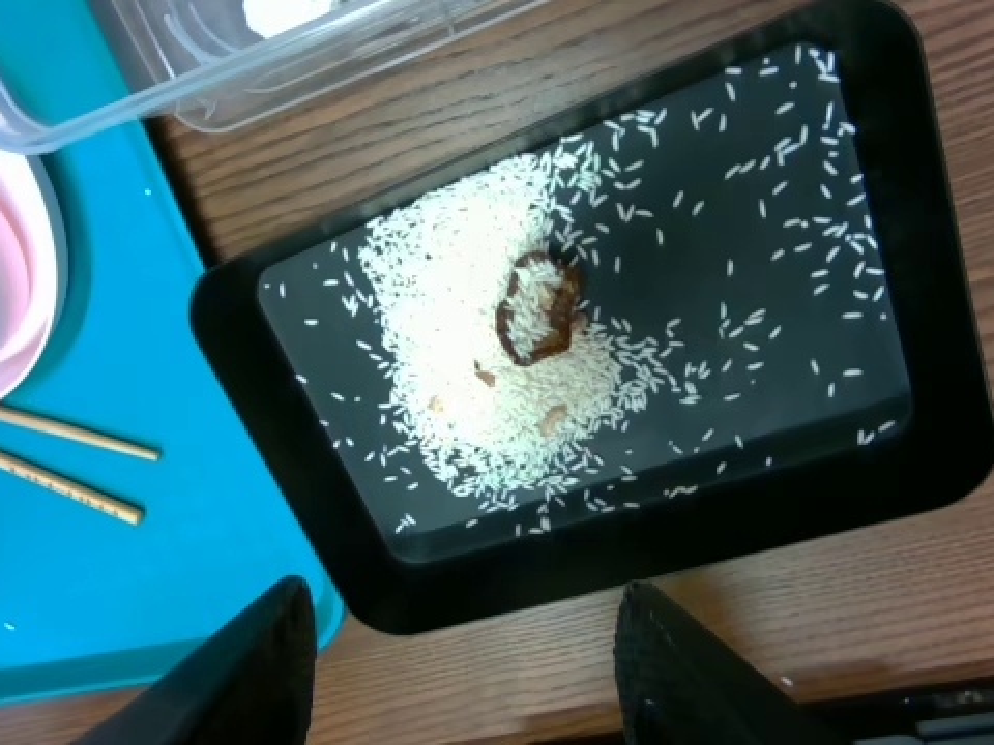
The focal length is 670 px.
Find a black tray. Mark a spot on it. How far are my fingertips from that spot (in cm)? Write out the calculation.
Where the fingertips would meet: at (460, 616), depth ~ 9.5 cm
Black tray: at (433, 576), depth ~ 33.6 cm
Ahead = object depth - fingertip depth = 33.6 - 9.5 = 24.1 cm
Right of the fingertips ~ -1.4 cm
Down from the fingertips ~ 6.8 cm
Total distance = sqrt(ahead**2 + right**2 + down**2) = sqrt(24.1**2 + (-1.4)**2 + 6.8**2) = 25.1 cm
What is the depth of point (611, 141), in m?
0.257
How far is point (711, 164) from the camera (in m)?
0.255
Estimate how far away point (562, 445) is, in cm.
30.7
